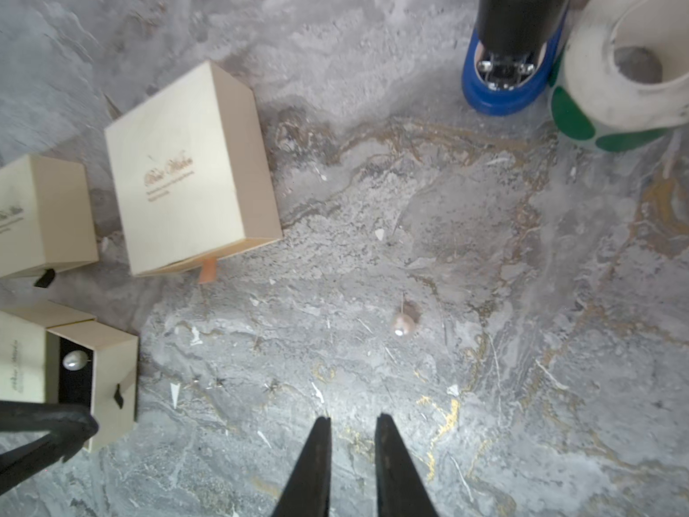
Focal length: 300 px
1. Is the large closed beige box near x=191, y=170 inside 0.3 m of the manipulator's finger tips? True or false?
True.
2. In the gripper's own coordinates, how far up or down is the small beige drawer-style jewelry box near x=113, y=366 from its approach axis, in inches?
3.0 in down.
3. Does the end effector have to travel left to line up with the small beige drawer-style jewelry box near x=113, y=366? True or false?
True.
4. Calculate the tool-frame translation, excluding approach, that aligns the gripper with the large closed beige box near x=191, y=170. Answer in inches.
3.8 in to the left, 2.2 in up.
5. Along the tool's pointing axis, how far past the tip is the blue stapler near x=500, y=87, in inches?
Around 3.7 in.
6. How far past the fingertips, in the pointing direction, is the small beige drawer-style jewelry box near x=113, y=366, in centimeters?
Around 10.5 cm.
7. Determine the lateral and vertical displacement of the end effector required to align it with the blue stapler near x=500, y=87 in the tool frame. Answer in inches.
2.6 in to the right, 3.7 in up.
